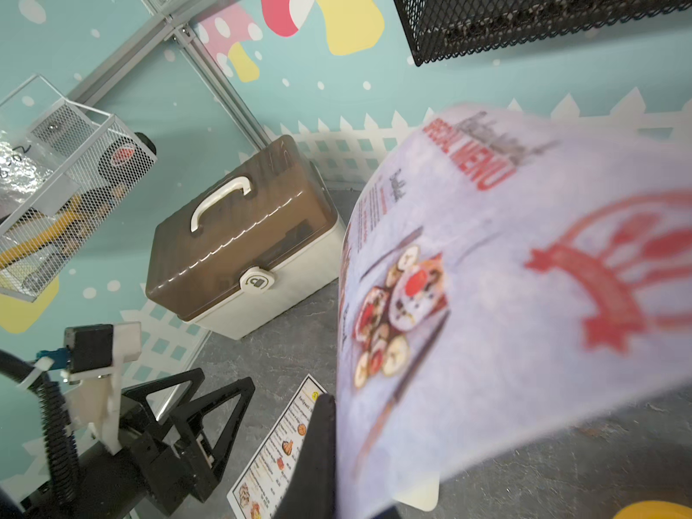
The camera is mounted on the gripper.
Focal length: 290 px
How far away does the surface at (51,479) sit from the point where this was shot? Around 18.3 centimetres
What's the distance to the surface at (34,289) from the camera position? Around 37.6 centimetres
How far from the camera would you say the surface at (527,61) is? Around 37.4 centimetres
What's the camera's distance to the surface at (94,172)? Around 38.8 centimetres
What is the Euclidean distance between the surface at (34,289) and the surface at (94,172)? Around 16.6 centimetres
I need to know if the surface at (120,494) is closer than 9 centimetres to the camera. No
